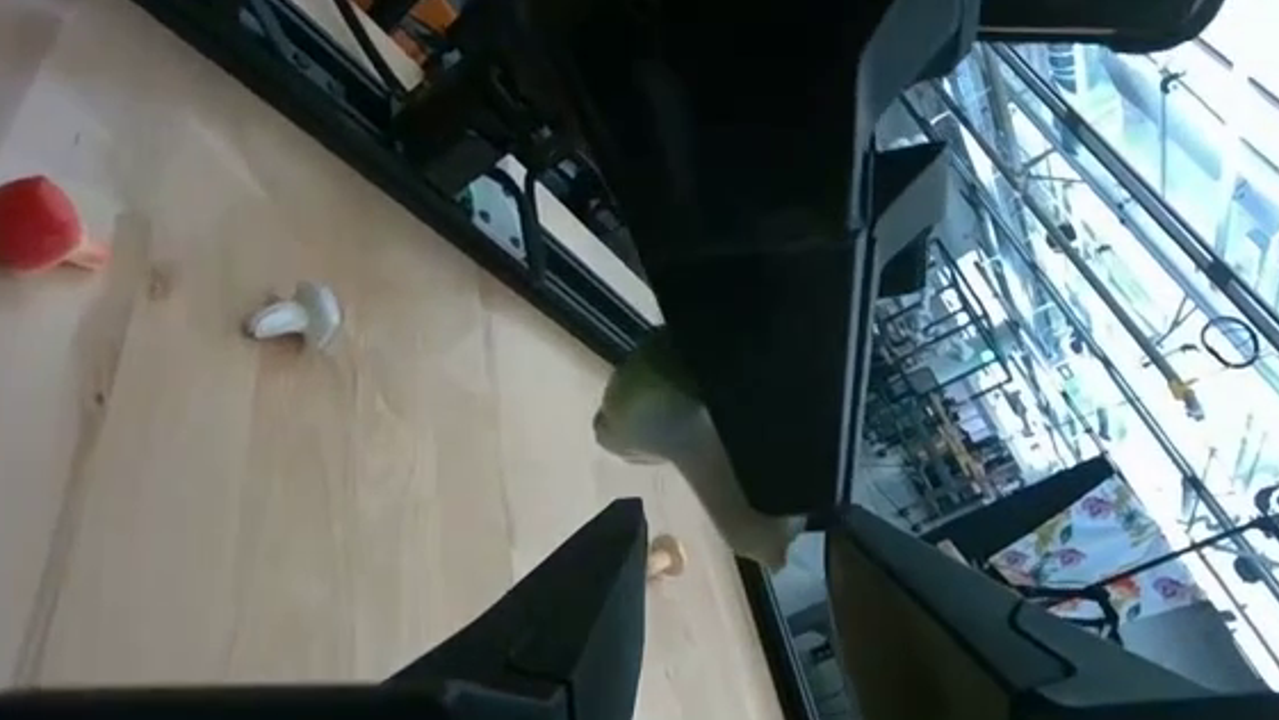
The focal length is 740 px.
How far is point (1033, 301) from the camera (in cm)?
469.8
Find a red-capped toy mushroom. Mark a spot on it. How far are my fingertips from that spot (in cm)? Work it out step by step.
Where the fingertips would meet: pixel (740, 527), depth ≈ 10.9 cm
Red-capped toy mushroom: pixel (35, 235), depth ≈ 21.6 cm
Forward = object depth − fingertip depth = 21.6 − 10.9 = 10.7 cm
Right of the fingertips ≈ -19.7 cm
Down from the fingertips ≈ -6.7 cm
Distance = √(forward² + right² + down²) = √(10.7² + (-19.7)² + (-6.7)²) = 23.4 cm
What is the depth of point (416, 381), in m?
0.372
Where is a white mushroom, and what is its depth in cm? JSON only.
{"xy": [304, 315], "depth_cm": 30.1}
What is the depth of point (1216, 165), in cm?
401.9
